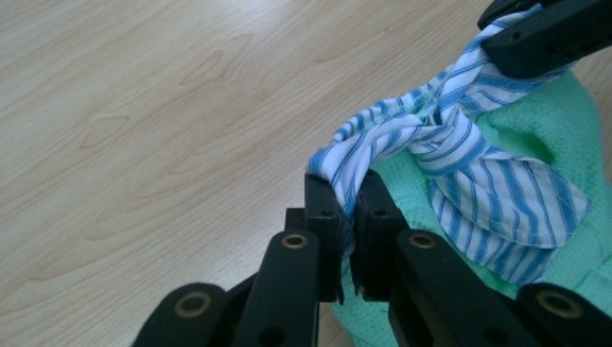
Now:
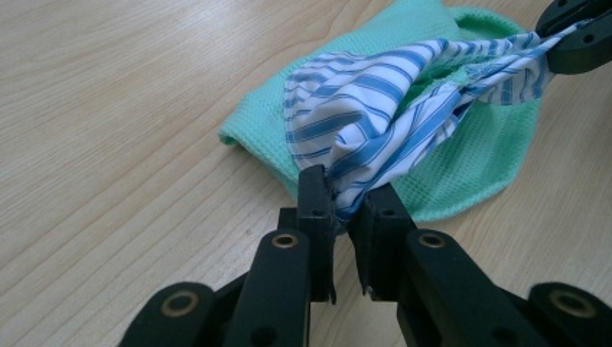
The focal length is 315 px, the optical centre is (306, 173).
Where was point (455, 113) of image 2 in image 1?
moved
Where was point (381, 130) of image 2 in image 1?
moved
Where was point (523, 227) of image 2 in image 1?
out of view
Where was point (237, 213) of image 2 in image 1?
out of view
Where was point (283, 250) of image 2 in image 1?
on the gripper
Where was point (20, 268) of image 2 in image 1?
out of view
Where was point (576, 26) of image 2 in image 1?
moved
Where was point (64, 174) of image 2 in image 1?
hidden
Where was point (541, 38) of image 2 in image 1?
moved
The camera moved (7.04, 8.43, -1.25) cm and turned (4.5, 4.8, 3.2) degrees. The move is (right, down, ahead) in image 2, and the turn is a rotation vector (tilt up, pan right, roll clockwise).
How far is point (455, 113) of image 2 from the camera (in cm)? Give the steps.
In image 1: it moved, so can't triangulate
Estimated depth ~ 10.4 cm
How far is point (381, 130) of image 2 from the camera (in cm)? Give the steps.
In image 1: it moved, so can't triangulate
Estimated depth ~ 9.1 cm
